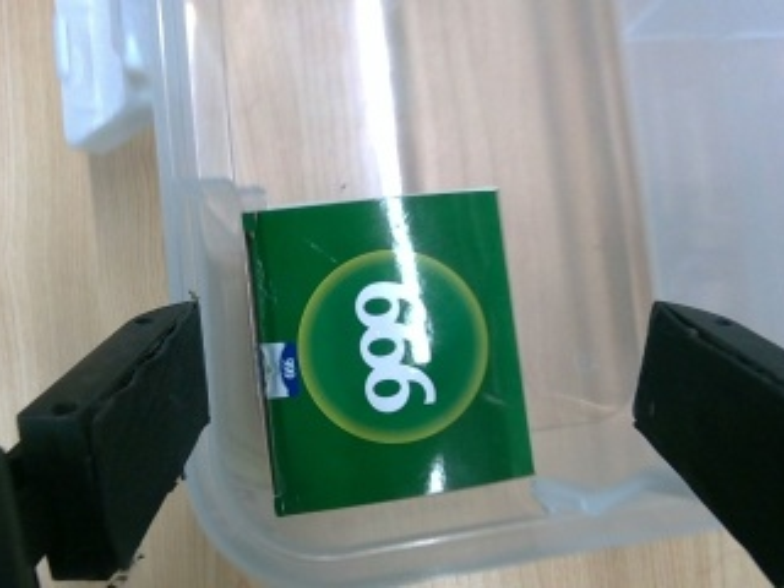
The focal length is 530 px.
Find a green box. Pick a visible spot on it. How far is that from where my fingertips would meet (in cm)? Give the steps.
Where the fingertips would meet: at (416, 324), depth ≈ 11.2 cm
Green box: at (390, 376), depth ≈ 15.0 cm
Forward = object depth - fingertip depth = 15.0 - 11.2 = 3.8 cm
Right of the fingertips ≈ -0.4 cm
Down from the fingertips ≈ 1.7 cm
Total distance = √(forward² + right² + down²) = √(3.8² + (-0.4)² + 1.7²) = 4.2 cm
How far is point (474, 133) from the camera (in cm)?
24.2
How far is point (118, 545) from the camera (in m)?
0.067
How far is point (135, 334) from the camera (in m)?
0.083
